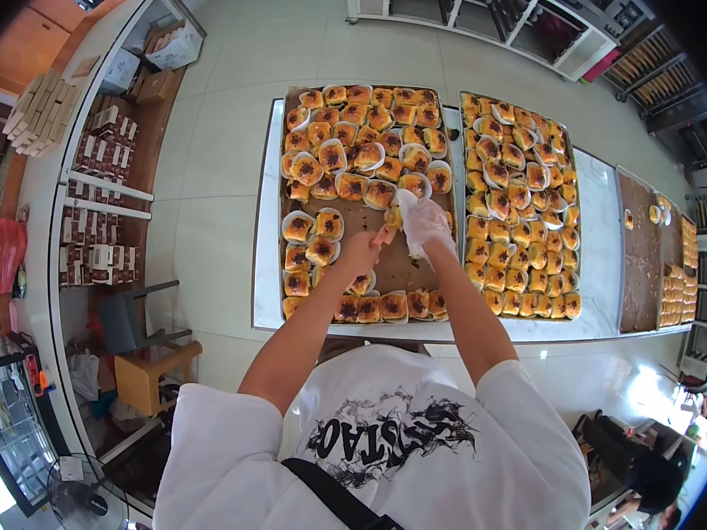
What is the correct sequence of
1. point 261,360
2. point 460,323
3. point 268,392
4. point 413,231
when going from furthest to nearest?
1. point 413,231
2. point 460,323
3. point 261,360
4. point 268,392

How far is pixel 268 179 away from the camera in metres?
0.610

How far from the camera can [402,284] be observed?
607mm

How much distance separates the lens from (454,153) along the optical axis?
0.618 meters

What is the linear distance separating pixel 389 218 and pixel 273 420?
0.446 metres

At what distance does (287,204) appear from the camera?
1.987ft

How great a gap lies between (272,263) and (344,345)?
1.346 feet

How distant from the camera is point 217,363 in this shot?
1.434m

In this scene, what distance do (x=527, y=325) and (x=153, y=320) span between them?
1.987 metres

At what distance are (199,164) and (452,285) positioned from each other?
5.467ft

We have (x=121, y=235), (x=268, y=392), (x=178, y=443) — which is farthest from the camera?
(x=121, y=235)

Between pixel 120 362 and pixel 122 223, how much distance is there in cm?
106.8

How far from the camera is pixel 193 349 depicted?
4.428 feet

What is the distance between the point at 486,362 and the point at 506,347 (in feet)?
0.133

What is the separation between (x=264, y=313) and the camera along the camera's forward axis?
0.603 metres

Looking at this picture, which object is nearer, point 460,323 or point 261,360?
point 261,360

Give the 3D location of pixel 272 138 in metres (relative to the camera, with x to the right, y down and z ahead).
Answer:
(-0.196, -0.320, 0.607)

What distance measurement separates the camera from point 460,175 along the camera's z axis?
23.63 inches

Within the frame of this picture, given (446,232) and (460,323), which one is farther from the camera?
(446,232)

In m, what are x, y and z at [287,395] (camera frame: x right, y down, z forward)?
(-0.090, 0.178, 0.335)

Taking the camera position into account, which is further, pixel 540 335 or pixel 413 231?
pixel 540 335

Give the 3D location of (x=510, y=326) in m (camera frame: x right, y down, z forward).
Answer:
(0.409, 0.152, 0.610)

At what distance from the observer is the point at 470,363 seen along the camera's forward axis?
0.354 metres
